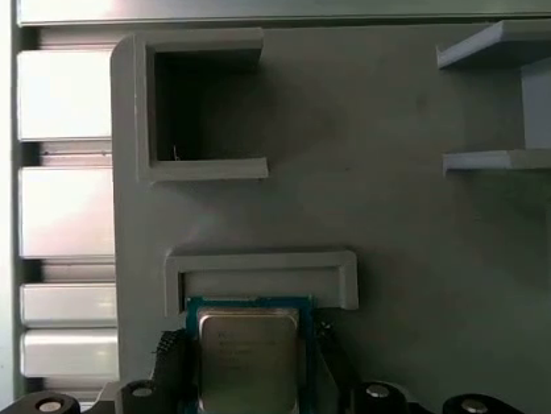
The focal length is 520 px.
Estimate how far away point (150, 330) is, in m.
0.168
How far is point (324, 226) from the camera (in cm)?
16.9
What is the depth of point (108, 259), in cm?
17.9
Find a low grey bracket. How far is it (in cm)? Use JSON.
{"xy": [319, 274], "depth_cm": 15.9}
